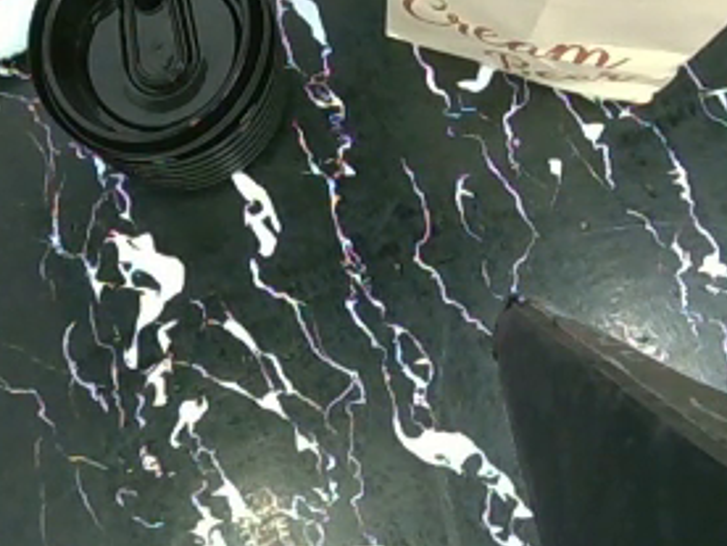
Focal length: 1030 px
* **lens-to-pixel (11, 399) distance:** 432 mm
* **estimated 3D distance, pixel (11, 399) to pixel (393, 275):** 171 mm
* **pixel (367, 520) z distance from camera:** 420 mm
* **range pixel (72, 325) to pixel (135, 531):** 90 mm
